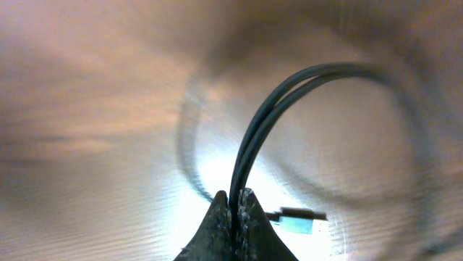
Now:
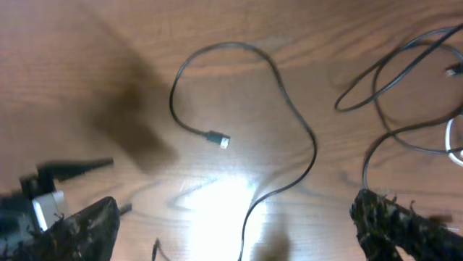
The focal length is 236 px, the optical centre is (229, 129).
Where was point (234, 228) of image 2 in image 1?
out of view
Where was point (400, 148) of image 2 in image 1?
out of view
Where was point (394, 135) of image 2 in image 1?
out of view
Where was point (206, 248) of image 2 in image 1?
out of view
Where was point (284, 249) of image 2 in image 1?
out of view
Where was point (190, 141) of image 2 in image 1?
hidden
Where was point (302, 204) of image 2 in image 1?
out of view
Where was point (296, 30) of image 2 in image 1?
out of view
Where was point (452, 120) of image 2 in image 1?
out of view
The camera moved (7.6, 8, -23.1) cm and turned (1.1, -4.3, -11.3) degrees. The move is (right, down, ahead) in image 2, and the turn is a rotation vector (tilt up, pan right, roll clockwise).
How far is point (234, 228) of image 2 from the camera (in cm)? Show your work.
In image 1: out of view, so can't triangulate
Depth by eye: about 43.0 cm
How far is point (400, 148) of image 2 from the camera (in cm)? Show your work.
In image 1: out of view, so can't triangulate
Depth by eye: about 36.7 cm
